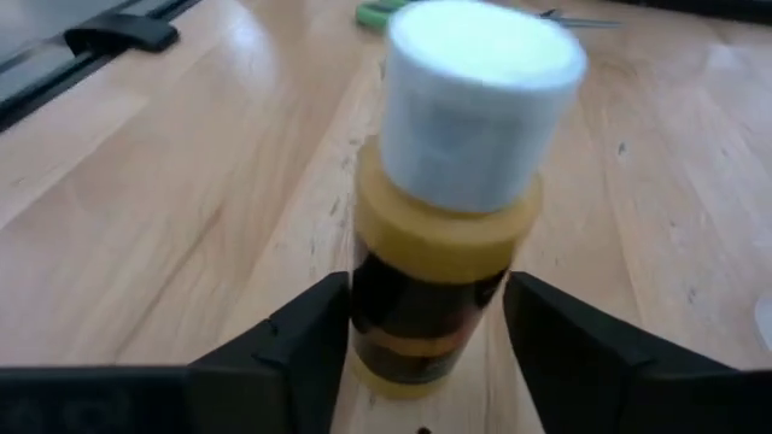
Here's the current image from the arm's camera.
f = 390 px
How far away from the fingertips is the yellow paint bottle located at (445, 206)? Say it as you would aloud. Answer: Fifty-five millimetres
